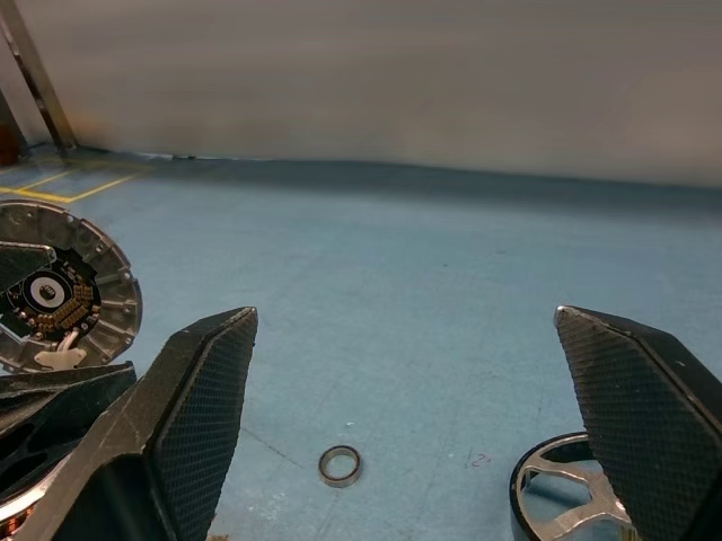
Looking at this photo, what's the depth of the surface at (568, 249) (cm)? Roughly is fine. In camera coordinates, the surface at (568, 249) has a depth of 37 cm.
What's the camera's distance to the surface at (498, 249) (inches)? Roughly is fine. The camera sees the surface at (498, 249) at a depth of 15 in.
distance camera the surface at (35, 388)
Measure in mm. Measured from the camera, the surface at (35, 388) is 95 mm away.
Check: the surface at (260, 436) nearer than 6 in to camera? No.
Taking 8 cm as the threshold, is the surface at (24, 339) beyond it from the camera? Yes.
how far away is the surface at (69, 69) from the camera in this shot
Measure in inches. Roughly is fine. In this image, the depth of the surface at (69, 69) is roughly 30 in.
